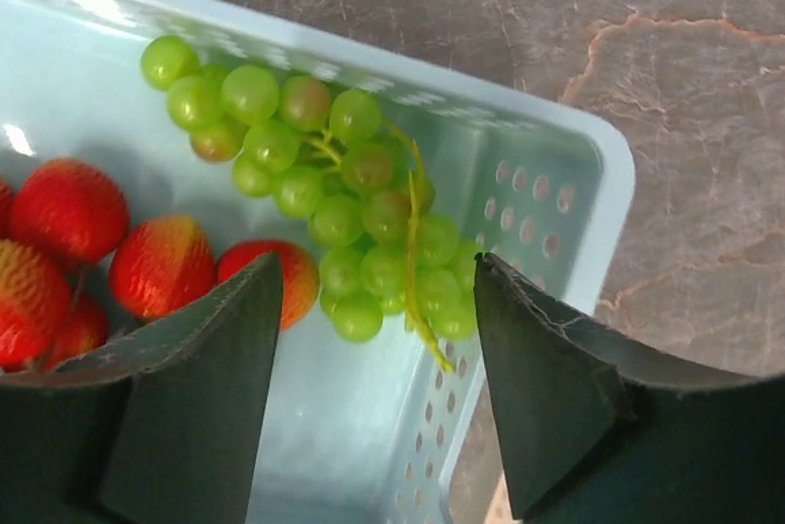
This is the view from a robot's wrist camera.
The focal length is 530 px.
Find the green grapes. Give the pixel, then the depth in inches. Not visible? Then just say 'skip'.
(343, 197), 7 inches
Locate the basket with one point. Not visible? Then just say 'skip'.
(590, 151)
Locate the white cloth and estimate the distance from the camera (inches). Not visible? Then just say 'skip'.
skip
